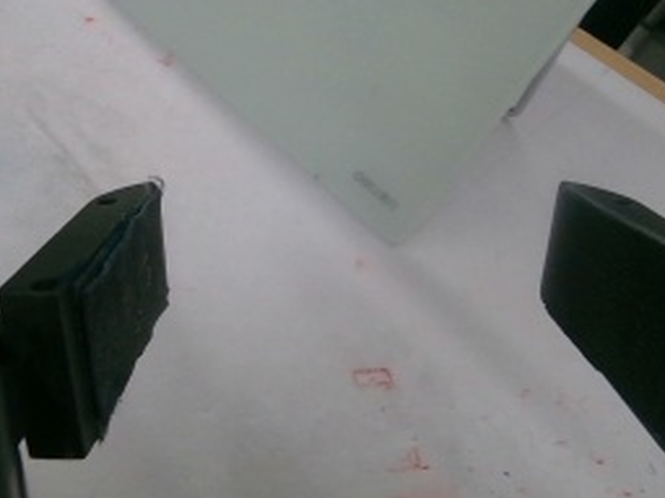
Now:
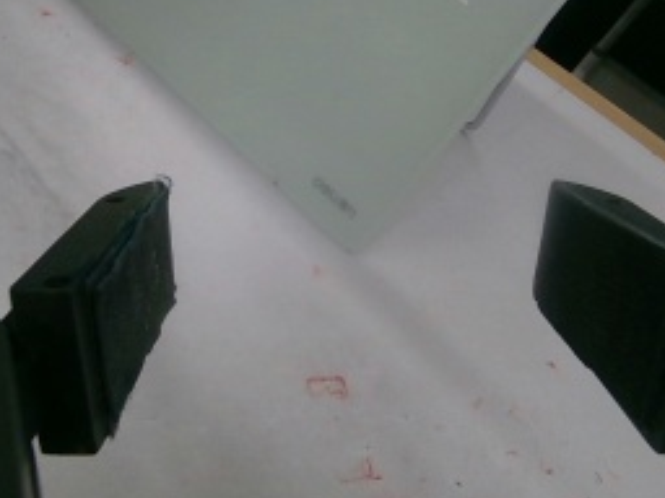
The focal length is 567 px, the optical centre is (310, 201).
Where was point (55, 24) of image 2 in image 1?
[99, 30]
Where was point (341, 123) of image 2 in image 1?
[380, 116]
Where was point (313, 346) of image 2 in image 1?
[357, 338]
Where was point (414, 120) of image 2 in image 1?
[453, 111]
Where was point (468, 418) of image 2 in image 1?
[516, 409]
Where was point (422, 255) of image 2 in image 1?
[464, 245]
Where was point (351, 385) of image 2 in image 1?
[397, 376]
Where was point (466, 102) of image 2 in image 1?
[506, 91]
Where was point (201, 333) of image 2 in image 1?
[248, 327]
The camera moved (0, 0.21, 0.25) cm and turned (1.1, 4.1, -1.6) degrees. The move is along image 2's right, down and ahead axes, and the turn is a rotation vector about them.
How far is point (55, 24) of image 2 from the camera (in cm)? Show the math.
Same point in image 1: (99, 30)
Lens distortion: small
Corrected for the turn = (99, 30) rotated by (-1.1, -4.1, 1.6) degrees = (58, 30)
Parallax in y = 30 − 24 = 6 px, too small to triangulate
Depth by eye ≈ 25.5 cm
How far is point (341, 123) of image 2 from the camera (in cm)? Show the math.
Same point in image 1: (380, 116)
Lens distortion: small
Corrected for the turn = (380, 116) rotated by (-1.1, -4.1, 1.6) degrees = (341, 129)
Parallax in y = 129 − 123 = 6 px, too small to triangulate
Depth by eye ≈ 22.0 cm
